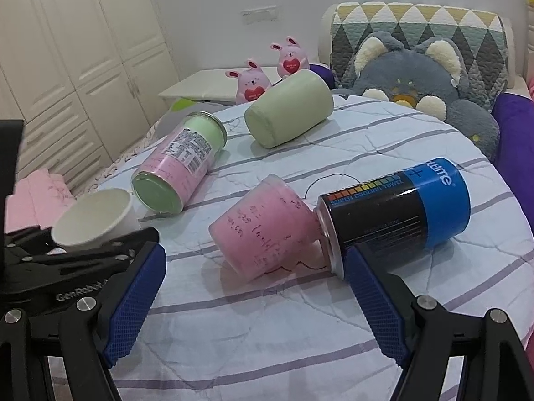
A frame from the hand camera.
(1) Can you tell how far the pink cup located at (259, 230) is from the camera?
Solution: The pink cup located at (259, 230) sits about 7.6 inches away.
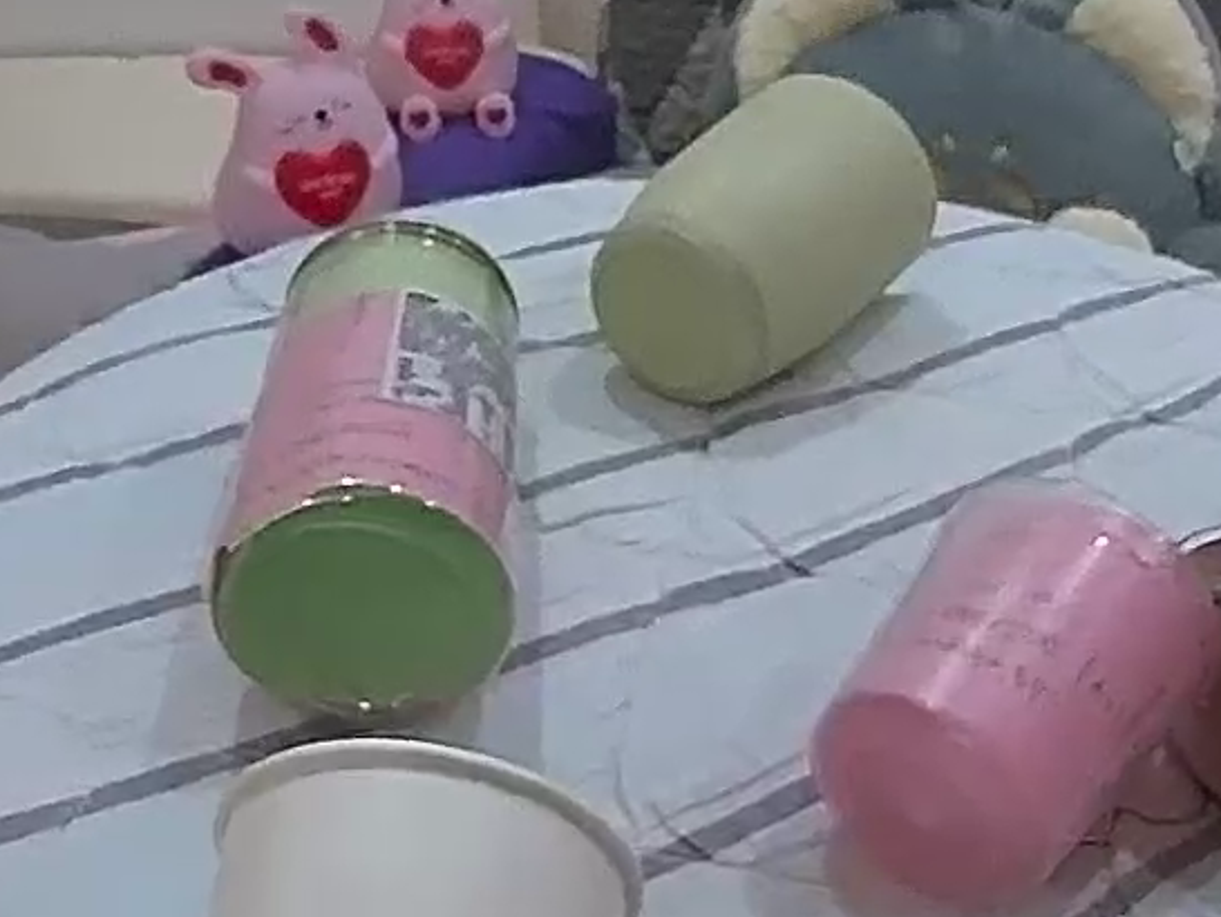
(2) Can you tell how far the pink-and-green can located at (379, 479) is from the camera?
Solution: The pink-and-green can located at (379, 479) sits about 10.9 inches away.
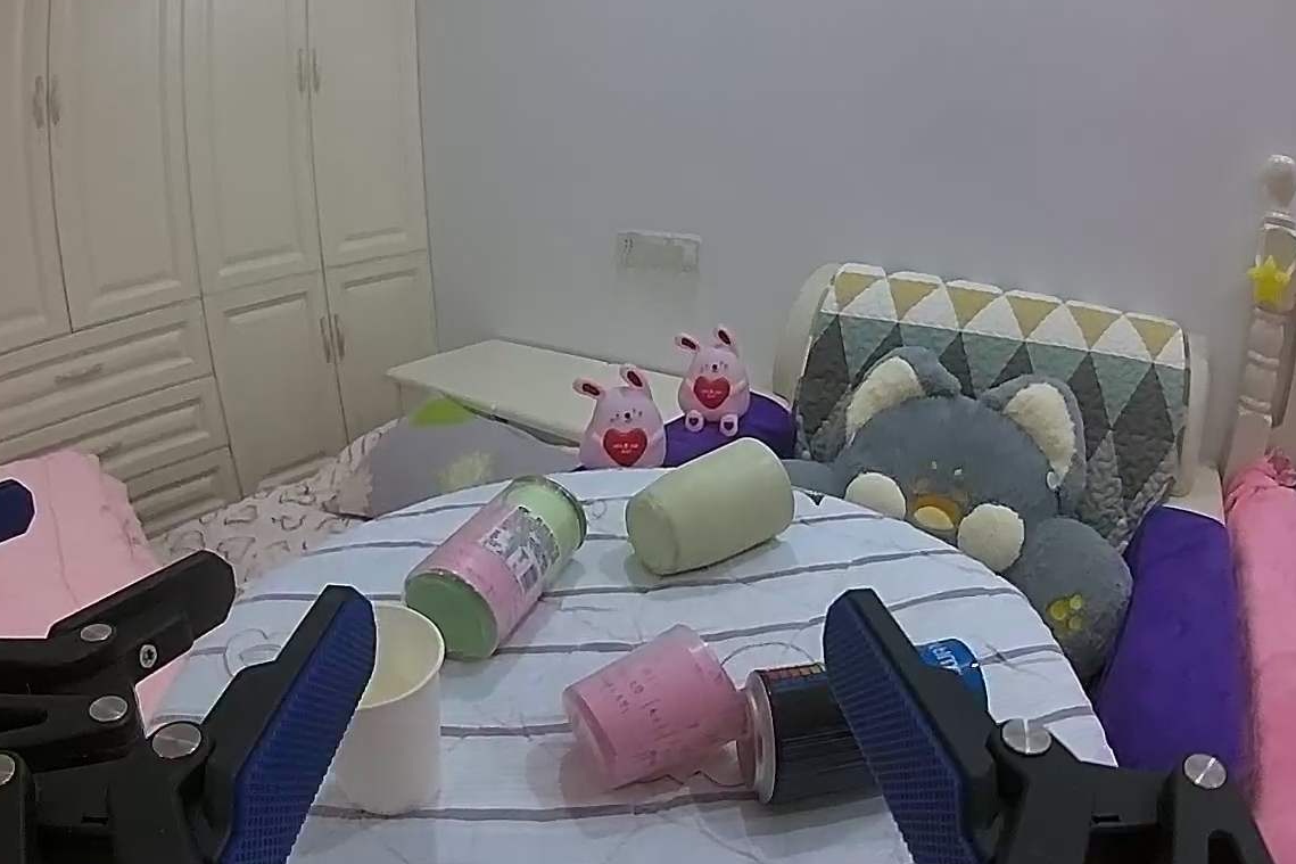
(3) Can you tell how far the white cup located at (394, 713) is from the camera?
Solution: The white cup located at (394, 713) sits about 10.1 inches away.
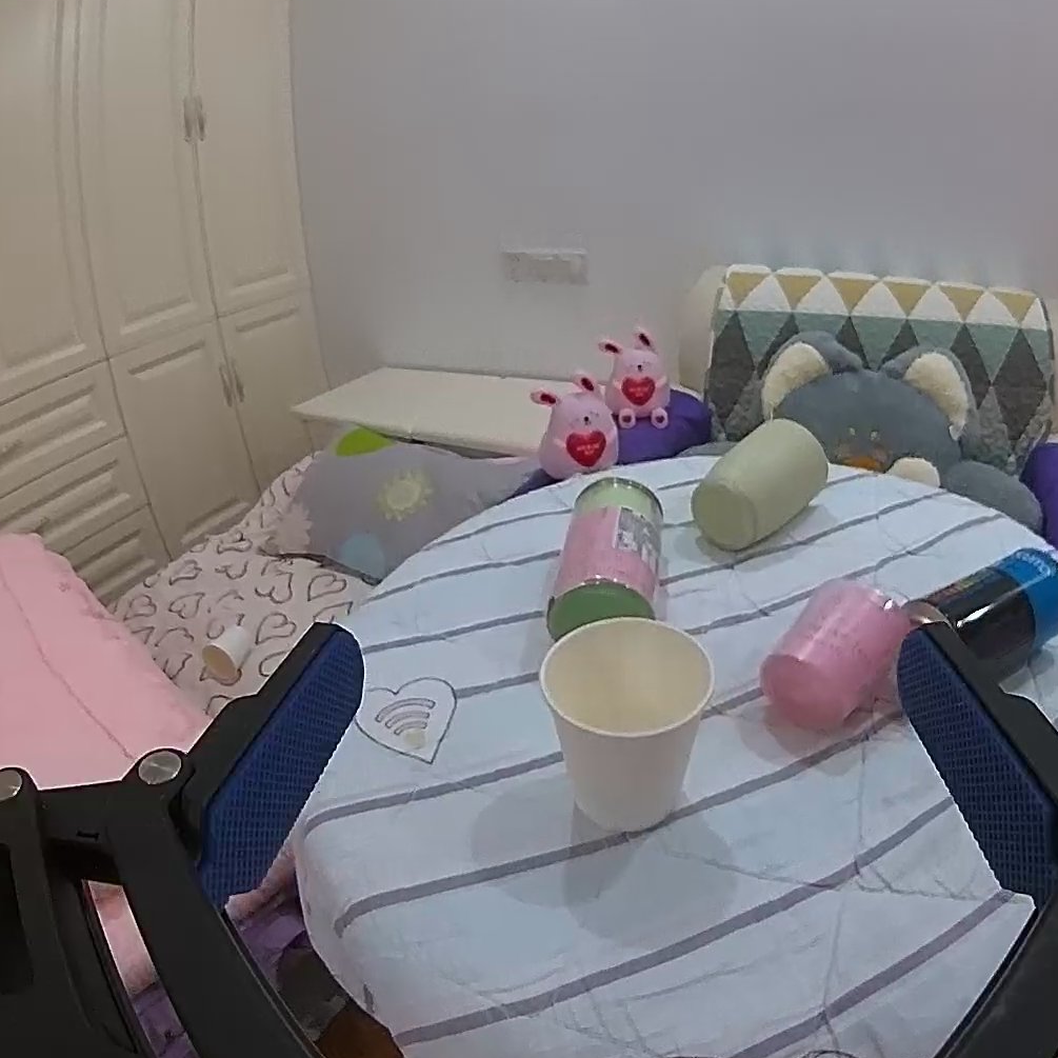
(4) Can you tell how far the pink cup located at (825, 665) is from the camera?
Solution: The pink cup located at (825, 665) sits about 12.0 inches away.
